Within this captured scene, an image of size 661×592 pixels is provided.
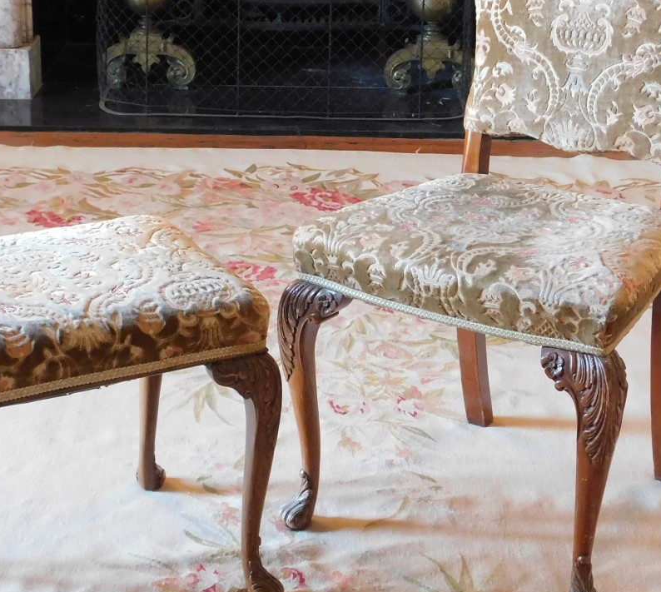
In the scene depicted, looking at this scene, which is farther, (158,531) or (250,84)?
(250,84)

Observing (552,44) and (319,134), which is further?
(319,134)

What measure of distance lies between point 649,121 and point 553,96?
14 centimetres

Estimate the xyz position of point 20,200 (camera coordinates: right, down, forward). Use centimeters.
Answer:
(-73, -22, 289)

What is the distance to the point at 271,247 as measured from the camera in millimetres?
2645

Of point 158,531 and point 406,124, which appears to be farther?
point 406,124

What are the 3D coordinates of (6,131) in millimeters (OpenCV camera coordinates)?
(-908, -462, 3450)

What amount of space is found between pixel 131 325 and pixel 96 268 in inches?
5.2

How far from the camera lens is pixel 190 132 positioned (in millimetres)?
3499

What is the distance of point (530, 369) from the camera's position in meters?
2.18

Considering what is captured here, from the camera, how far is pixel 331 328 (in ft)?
7.59

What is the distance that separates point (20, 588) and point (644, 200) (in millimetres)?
1971

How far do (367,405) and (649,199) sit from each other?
1.29m

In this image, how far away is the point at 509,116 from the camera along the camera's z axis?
178 centimetres

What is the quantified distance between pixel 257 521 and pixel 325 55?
2.91 meters

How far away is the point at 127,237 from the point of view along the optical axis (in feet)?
5.02

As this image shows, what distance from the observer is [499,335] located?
1486 millimetres

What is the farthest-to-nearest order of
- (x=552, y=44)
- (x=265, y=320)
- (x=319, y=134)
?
(x=319, y=134)
(x=552, y=44)
(x=265, y=320)

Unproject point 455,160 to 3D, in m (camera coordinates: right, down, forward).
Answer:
(0.33, -0.36, 3.32)

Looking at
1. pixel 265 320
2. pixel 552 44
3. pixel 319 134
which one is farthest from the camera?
pixel 319 134

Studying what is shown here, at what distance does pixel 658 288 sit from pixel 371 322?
830 mm

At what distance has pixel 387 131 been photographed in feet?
11.6

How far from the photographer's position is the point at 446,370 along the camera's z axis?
7.11ft
